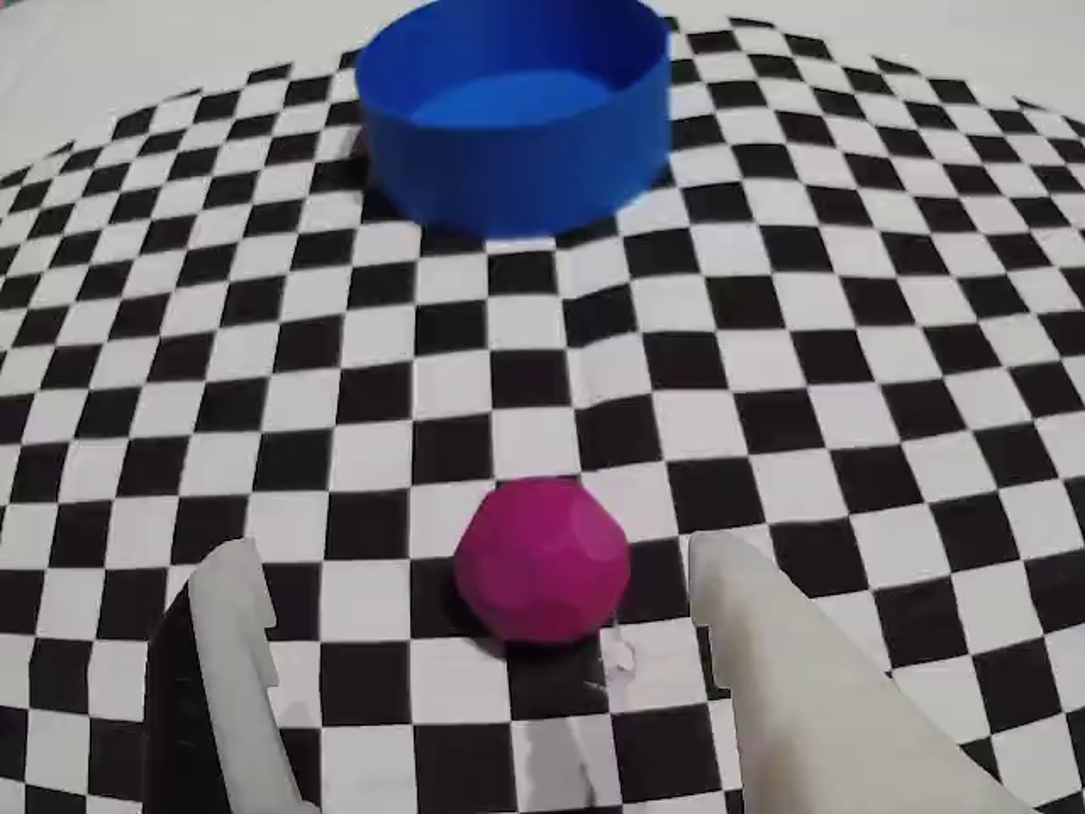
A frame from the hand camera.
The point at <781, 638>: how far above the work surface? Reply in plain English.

Its height is 9.5cm.

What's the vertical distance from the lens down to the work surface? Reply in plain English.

It's 17.6cm up.

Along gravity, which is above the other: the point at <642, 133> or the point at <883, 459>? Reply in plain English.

The point at <642, 133> is higher.

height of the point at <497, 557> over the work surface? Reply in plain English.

It's 2.9cm up.

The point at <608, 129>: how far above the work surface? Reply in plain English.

Its height is 3.3cm.

